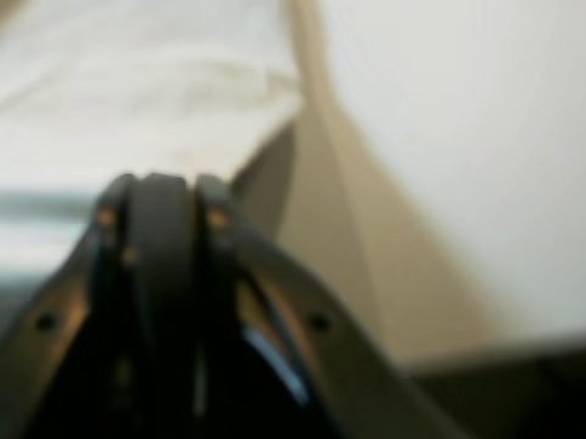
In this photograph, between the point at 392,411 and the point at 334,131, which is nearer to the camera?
the point at 392,411

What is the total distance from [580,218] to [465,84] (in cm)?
6.4

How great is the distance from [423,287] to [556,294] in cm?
4.2

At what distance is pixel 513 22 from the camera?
27.2 cm

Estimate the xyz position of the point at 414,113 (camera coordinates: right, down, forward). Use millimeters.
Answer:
(43, -39, 260)

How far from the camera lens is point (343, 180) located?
25.1 cm

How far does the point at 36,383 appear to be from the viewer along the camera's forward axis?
2.72 inches

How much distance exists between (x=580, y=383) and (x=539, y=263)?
0.042 meters

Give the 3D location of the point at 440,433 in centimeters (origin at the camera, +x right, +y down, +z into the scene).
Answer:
(1.4, 2.2, 6.8)

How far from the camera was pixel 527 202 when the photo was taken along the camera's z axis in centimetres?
24.4

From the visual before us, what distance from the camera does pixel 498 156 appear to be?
251 millimetres

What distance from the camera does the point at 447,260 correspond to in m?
0.238

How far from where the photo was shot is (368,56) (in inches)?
10.64

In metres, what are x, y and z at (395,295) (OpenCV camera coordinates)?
(0.034, 0.026, 0.233)

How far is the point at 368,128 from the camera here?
10.19 inches

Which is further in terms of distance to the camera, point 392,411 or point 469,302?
point 469,302

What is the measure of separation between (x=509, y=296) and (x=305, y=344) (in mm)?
168

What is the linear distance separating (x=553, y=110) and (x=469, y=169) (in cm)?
3.7

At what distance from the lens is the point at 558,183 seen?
0.246 meters

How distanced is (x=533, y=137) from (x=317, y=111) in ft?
0.250
